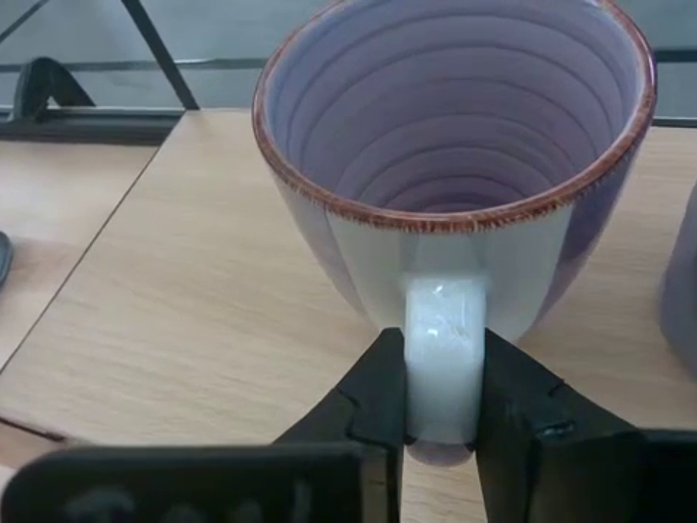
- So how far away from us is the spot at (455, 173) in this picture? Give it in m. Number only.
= 0.155
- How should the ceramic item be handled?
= Grip it firmly but gently and set it down softly, since ceramic can chip or break.
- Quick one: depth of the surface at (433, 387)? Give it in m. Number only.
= 0.085
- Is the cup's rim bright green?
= No, the cup's rim is brown.
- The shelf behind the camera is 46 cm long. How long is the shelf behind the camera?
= The shelf behind the camera is 46 cm long.
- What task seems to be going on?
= The gripper seems to be grasping a cup by its handle, perhaps to pick it up or put it down.
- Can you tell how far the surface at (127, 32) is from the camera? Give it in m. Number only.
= 2.520
